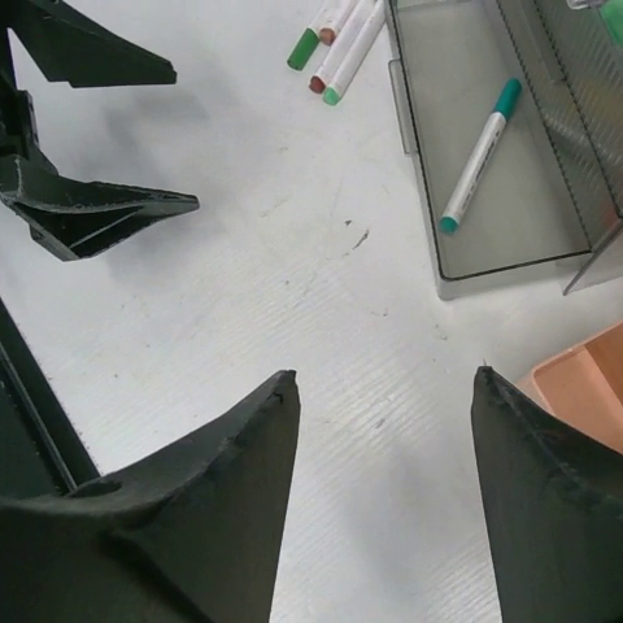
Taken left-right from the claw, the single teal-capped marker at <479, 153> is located 62 millimetres to the right.
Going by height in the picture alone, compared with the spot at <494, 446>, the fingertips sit higher.
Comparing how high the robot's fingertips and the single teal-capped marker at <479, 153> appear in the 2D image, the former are lower.
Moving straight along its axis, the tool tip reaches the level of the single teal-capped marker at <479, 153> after 248 millimetres.
